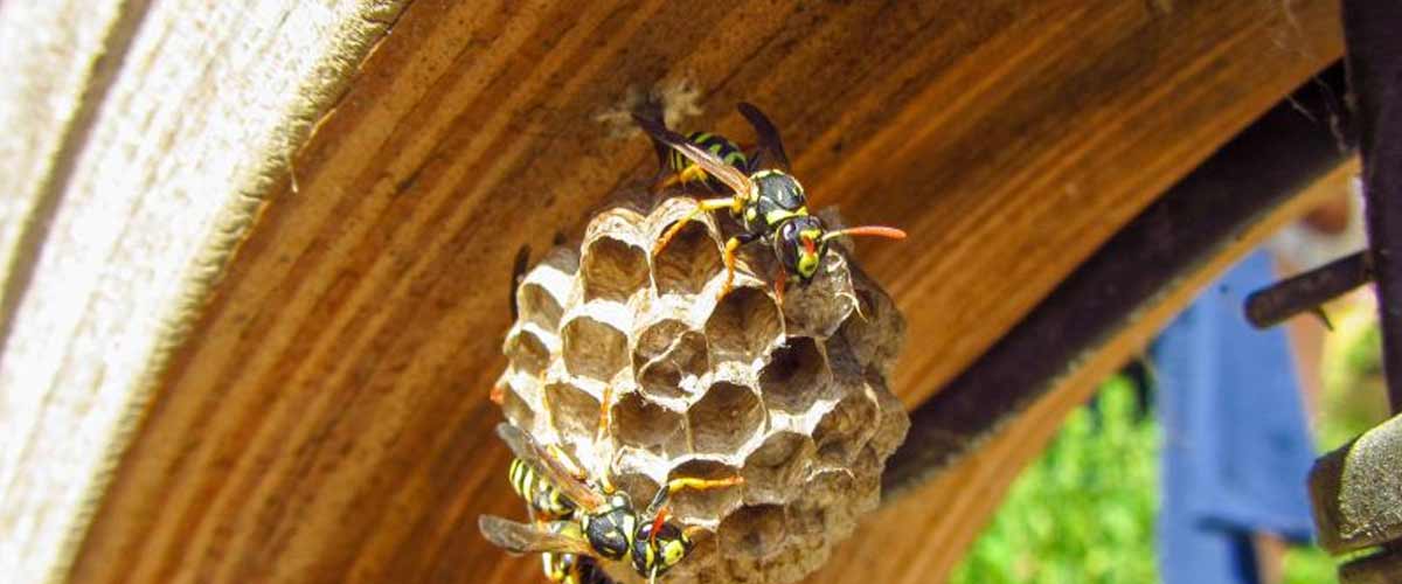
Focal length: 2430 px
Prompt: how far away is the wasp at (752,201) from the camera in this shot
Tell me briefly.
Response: The distance between the lens and the wasp at (752,201) is 0.195 m.

